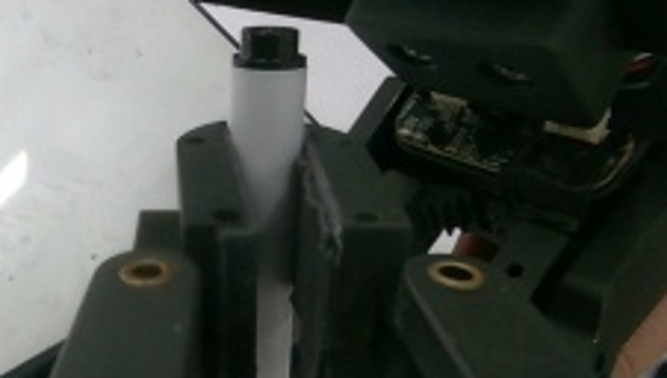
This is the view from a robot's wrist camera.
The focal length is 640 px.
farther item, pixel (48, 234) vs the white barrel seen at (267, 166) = pixel (48, 234)
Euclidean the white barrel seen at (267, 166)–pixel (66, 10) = 20.0 cm
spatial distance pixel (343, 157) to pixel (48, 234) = 15.1 cm
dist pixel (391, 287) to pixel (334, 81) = 37.3 cm
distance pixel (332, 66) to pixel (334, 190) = 37.8 cm
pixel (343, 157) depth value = 10.5 cm
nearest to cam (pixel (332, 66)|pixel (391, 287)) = pixel (391, 287)
